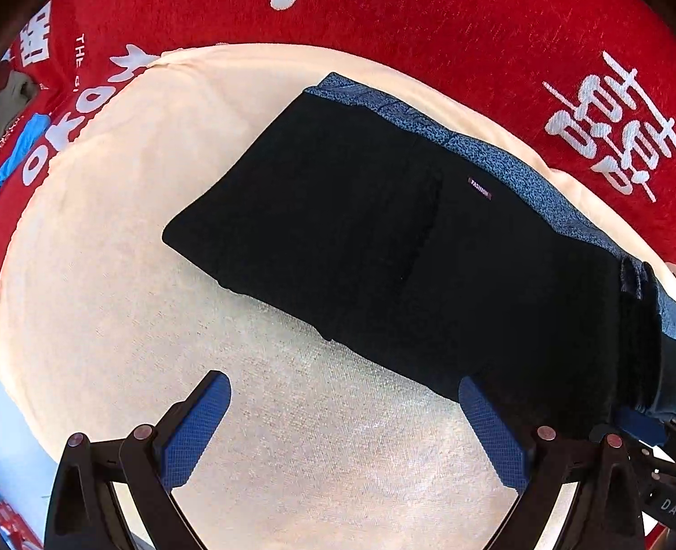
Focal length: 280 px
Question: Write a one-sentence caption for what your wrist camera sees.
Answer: A folded black garment with a blue band along one edge lies on a cream cloth, with the gripper's two fingers in the foreground.

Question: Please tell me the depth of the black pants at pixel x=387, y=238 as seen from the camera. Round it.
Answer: 15 cm.

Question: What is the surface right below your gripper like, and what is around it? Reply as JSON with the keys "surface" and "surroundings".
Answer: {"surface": "cream-coloured cloth with a rounded edge", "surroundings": "red fabric with white lettering and symbols"}

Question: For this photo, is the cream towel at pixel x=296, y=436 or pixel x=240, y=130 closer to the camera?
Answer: The cream towel at pixel x=296, y=436.

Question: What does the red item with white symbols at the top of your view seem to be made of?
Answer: Soft, fuzzy fabric

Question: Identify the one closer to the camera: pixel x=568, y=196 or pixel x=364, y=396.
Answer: Pixel x=364, y=396.

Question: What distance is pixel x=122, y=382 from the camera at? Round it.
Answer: 13 cm.

